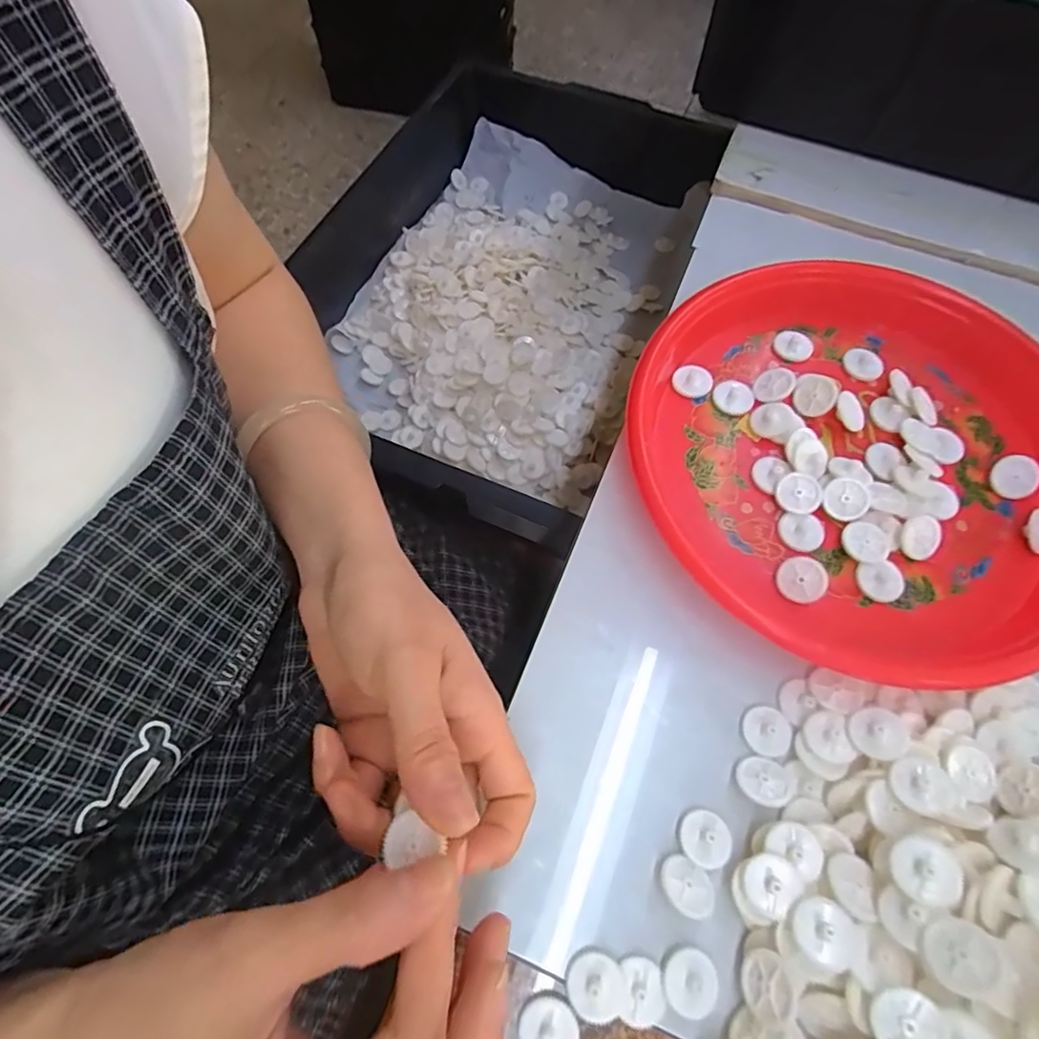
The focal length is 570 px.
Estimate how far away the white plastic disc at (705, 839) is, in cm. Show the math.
Edge pixels: (704, 808), (705, 870)
Actual size ≈ 2.5 cm
Apparent size = √((705 − 704)² + (870 − 808)²) = 62 px
Distance from the camera = focal length × actual size / apparent size = 570 × 2.5 / 62 = 23.0 cm
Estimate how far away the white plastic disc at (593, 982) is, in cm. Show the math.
Edge pixels: (595, 949), (595, 1025)
Actual size ≈ 2.8 cm
Apparent size = 1025 − 949 = 76 px
Distance from the camera = focal length × actual size / apparent size = 570 × 2.8 / 76 = 21.0 cm
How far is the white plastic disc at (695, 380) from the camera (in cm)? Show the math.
Edge pixels: (670, 382), (713, 382)
Actual size ≈ 2.5 cm
Apparent size = 713 − 670 = 43 px
Distance from the camera = focal length × actual size / apparent size = 570 × 2.5 / 43 = 33.1 cm
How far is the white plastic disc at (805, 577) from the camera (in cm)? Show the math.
Edge pixels: (774, 580), (829, 580)
Actual size ≈ 2.6 cm
Apparent size = 829 − 774 = 55 px
Distance from the camera = focal length × actual size / apparent size = 570 × 2.6 / 55 = 26.9 cm
